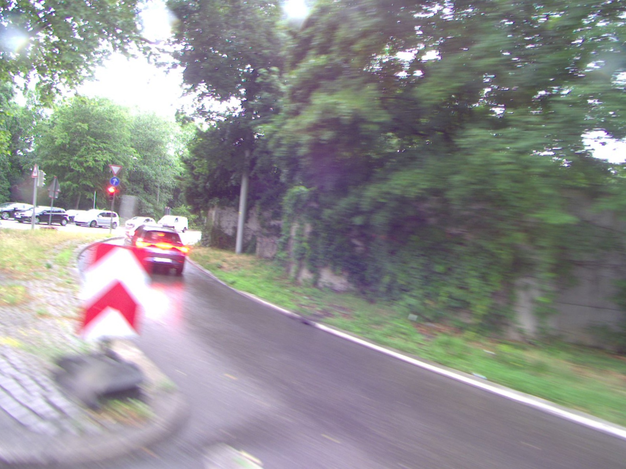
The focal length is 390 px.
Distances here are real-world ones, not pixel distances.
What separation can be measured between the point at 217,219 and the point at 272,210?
510 cm

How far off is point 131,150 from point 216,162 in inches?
1638

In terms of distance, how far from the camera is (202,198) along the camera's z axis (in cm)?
2457

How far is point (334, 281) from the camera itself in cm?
1206

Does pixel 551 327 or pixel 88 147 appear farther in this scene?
pixel 88 147

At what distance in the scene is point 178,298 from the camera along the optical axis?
8.87m

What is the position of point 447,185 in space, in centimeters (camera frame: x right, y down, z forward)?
(255, -89, 736)

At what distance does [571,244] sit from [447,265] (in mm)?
2238

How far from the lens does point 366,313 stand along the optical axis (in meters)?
8.75

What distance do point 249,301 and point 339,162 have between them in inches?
168

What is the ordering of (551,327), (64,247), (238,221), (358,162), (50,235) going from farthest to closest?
1. (238,221)
2. (50,235)
3. (64,247)
4. (358,162)
5. (551,327)

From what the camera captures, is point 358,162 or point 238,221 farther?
point 238,221

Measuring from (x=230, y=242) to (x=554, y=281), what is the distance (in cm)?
1840

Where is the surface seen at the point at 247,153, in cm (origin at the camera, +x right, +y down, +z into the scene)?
(-345, -418, 2065)

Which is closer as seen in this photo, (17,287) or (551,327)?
(17,287)

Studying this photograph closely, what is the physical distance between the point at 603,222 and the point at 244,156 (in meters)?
15.5

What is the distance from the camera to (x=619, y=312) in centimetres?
841

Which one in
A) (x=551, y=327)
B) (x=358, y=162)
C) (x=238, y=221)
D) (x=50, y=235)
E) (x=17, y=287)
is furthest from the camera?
(x=238, y=221)

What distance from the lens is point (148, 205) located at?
204 ft

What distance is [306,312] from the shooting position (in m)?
9.00

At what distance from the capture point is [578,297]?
8.64 meters

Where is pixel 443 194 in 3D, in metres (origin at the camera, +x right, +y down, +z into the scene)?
(2.47, -0.73, 7.33)

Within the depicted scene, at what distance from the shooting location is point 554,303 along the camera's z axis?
25.1ft
